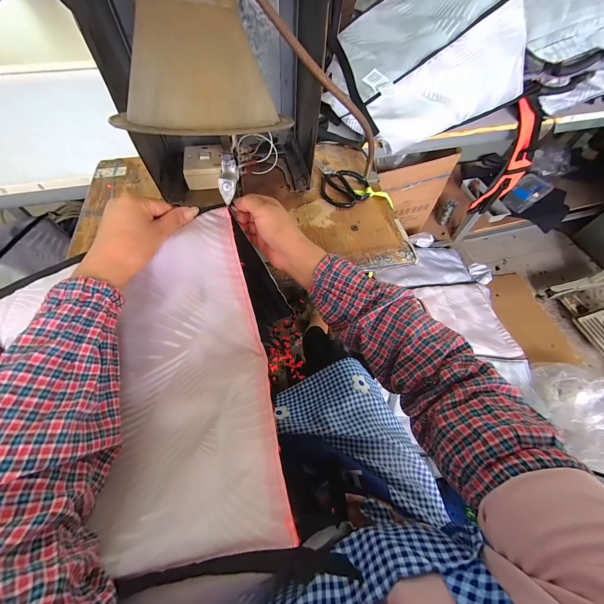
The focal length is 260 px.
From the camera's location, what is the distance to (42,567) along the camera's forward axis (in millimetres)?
158

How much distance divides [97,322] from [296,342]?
37.95 inches

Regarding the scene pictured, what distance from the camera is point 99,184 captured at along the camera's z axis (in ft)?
1.752

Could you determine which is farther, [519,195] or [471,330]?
[519,195]

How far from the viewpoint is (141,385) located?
0.934ft

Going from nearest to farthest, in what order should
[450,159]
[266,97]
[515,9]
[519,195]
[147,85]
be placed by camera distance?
[147,85] → [266,97] → [515,9] → [450,159] → [519,195]

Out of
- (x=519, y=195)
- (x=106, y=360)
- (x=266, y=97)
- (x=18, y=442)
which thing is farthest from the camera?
(x=519, y=195)

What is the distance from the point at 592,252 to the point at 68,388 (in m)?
2.303

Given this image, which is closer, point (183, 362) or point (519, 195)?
point (183, 362)

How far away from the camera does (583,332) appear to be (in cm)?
125.8

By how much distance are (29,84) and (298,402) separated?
156.0 centimetres

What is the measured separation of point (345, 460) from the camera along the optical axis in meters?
0.437

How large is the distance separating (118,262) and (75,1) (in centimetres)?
32.3

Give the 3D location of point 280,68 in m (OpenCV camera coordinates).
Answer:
(-0.042, -0.462, 0.508)

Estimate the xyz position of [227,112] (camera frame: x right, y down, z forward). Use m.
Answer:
(-0.080, -0.204, 0.276)

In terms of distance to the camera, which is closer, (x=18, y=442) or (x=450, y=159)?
(x=18, y=442)

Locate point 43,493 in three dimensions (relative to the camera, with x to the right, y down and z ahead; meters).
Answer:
(-0.180, 0.133, 0.179)

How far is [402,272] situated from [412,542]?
3.440ft

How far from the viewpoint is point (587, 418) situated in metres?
1.016

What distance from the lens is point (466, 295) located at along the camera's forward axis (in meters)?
1.093

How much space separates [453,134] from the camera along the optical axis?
0.757m

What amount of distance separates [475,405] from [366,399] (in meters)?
0.264

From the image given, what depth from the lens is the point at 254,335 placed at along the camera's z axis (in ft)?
0.992
